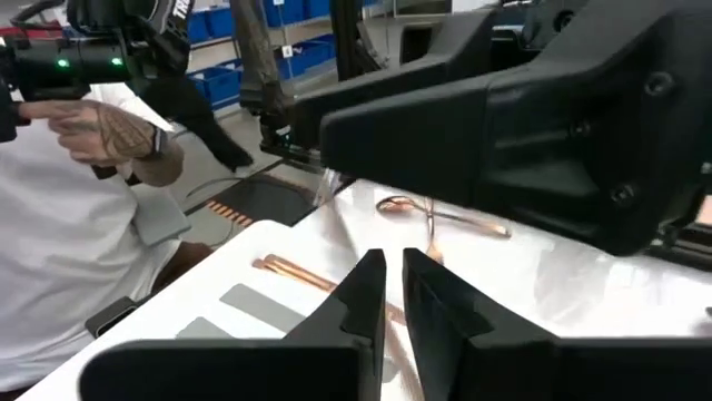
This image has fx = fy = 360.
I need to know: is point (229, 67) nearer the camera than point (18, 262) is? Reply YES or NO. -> NO.
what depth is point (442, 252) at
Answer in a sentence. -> It's 47.5 cm away.
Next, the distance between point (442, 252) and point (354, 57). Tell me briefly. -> Best guess: 31.1 cm.
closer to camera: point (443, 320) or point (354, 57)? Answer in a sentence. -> Point (443, 320) is closest.
